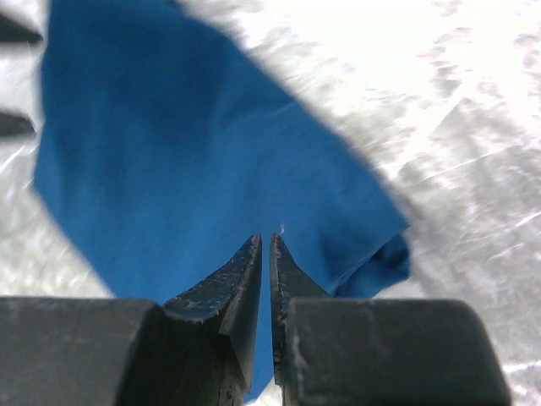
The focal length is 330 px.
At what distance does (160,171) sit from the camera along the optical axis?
23.0 centimetres

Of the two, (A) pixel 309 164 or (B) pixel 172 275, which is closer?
(A) pixel 309 164

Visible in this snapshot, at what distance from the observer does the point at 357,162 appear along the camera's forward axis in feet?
0.601

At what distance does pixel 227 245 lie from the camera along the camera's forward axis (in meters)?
0.215

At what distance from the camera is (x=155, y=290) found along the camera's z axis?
25.1 cm

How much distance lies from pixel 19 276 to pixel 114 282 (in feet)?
0.651

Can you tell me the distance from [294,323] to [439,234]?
17.0cm

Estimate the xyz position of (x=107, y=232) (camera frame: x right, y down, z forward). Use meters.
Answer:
(-0.132, 0.024, 0.257)

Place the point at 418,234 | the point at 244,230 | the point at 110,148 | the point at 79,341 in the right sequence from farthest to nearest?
the point at 110,148
the point at 244,230
the point at 418,234
the point at 79,341

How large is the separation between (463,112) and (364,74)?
5.3cm

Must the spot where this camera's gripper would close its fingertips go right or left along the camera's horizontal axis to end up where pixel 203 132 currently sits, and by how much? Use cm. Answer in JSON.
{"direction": "left", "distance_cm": 4.2}

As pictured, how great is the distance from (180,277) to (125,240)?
0.183 ft

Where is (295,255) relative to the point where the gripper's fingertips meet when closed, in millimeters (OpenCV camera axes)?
(16, 13, 45)

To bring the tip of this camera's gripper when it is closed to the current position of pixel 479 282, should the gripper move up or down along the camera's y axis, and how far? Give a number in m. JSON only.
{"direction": "down", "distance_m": 0.025}

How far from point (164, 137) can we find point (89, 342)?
0.208 meters

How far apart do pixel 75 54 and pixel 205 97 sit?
0.365 ft

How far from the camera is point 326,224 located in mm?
184

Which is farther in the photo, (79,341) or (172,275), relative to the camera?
(172,275)

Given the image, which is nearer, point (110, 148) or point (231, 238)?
point (231, 238)

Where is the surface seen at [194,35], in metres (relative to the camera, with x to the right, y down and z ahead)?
(-0.051, -0.102, 0.205)

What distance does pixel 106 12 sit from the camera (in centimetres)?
22.1

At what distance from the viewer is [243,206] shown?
0.206m

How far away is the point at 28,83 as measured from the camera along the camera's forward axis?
287 mm

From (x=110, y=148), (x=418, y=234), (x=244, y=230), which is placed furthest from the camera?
(x=110, y=148)

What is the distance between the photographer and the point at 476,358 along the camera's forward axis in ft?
0.102

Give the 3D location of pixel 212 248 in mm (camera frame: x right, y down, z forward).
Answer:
(-43, 31, 220)

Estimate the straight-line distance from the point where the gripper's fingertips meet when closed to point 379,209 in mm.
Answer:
66
